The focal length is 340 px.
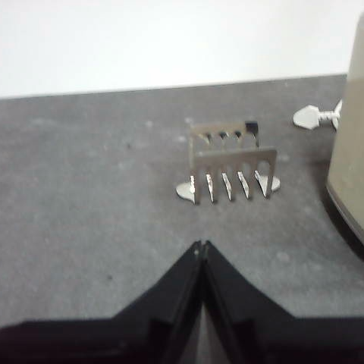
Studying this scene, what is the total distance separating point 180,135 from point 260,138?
11.5cm

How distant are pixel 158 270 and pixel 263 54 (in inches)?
23.03

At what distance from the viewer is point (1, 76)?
702mm

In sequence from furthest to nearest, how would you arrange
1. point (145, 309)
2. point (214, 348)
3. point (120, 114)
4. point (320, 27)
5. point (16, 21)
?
point (320, 27)
point (16, 21)
point (120, 114)
point (214, 348)
point (145, 309)

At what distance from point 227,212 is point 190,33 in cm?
47.6

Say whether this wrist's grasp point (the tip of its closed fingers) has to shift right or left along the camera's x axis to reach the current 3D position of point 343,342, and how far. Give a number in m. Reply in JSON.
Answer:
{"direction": "right", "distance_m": 0.017}

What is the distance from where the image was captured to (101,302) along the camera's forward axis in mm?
258

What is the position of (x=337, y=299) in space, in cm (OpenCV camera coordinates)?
(11.2, 8.6, 24.5)

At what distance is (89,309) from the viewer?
254mm

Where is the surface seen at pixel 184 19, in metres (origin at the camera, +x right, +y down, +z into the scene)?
(0.006, -0.316, 0.673)

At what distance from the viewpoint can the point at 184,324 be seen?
89 millimetres

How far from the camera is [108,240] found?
1.036ft

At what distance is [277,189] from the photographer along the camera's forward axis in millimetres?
371

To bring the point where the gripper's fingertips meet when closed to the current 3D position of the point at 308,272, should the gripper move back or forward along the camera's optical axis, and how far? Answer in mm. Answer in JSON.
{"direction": "forward", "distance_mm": 136}

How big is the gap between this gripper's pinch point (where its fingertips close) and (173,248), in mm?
173

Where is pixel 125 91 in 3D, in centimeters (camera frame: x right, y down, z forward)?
(-11.4, -18.4, 71.0)

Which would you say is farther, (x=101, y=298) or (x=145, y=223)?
(x=145, y=223)

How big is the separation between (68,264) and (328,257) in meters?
0.22

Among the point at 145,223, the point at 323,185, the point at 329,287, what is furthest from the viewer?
the point at 323,185

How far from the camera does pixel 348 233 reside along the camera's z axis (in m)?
0.30

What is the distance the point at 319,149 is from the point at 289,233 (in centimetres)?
18.3

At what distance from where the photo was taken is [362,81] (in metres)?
0.25

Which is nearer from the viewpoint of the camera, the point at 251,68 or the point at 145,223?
the point at 145,223

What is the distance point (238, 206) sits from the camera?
34.9 centimetres

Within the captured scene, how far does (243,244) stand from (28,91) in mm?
605

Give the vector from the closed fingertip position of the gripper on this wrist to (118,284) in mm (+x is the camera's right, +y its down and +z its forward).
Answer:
(-57, 53, 139)
